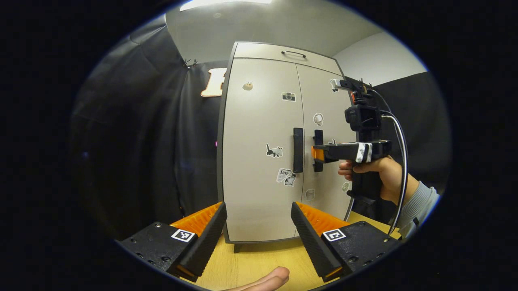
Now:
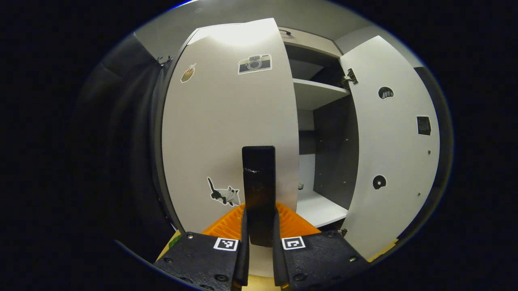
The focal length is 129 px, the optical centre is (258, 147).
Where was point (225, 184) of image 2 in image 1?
[276, 145]
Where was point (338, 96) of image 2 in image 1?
hidden
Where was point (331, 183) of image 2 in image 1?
hidden
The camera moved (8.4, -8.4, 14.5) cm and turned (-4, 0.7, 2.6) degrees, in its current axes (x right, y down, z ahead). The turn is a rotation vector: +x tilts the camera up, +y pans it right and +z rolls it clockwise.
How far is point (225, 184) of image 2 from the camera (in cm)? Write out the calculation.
Match in image 1: (276, 145)
Lens distortion: too large to triangulate
Depth ≈ 16.3 cm
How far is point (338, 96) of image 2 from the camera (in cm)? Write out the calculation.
Match in image 1: hidden, so can't triangulate
Depth ≈ 33.9 cm
